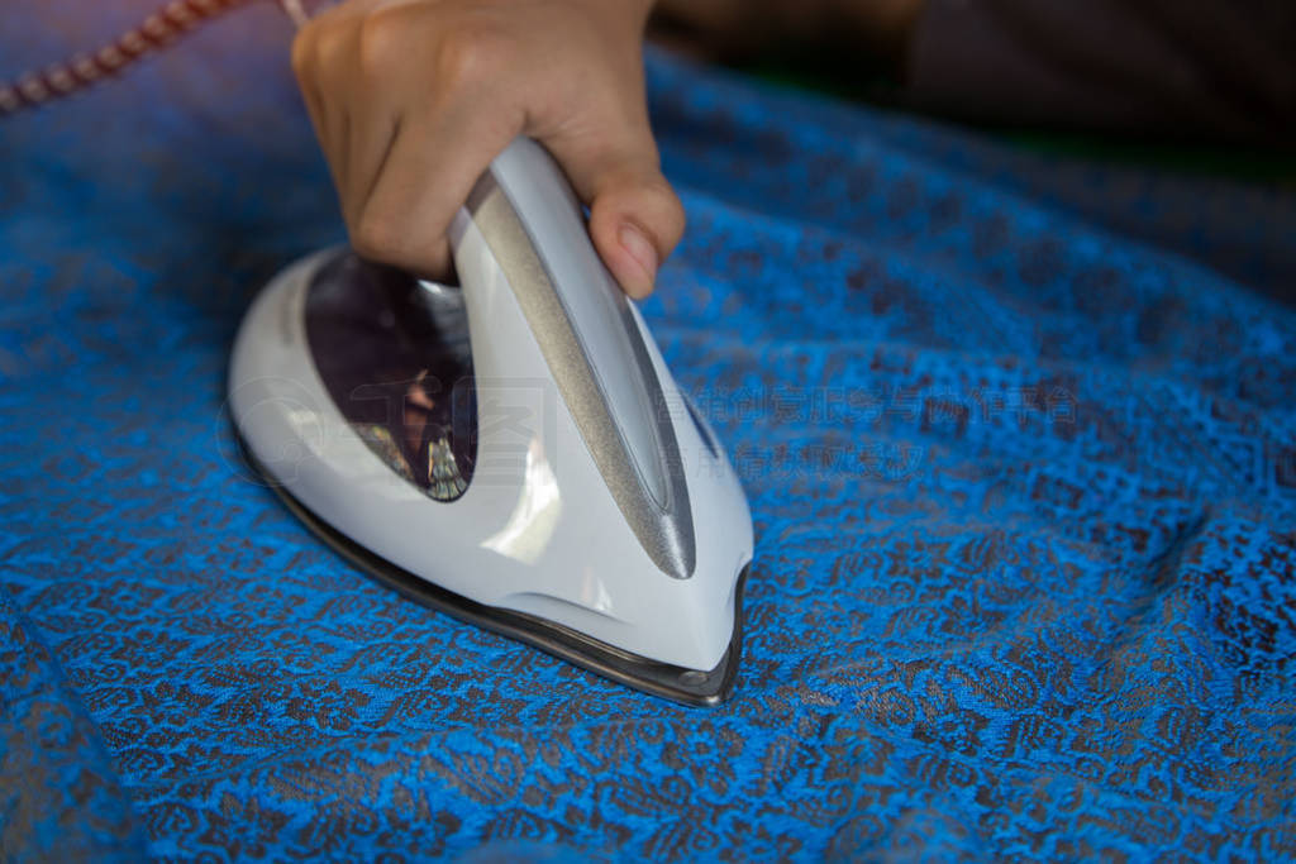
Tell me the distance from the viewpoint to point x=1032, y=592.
543 mm.
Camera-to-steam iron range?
503 mm.
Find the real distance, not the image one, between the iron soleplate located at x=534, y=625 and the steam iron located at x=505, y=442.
64 mm.
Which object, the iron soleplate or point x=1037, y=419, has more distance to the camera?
Point x=1037, y=419.
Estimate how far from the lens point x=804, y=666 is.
502 mm.
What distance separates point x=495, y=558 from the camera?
497 mm.
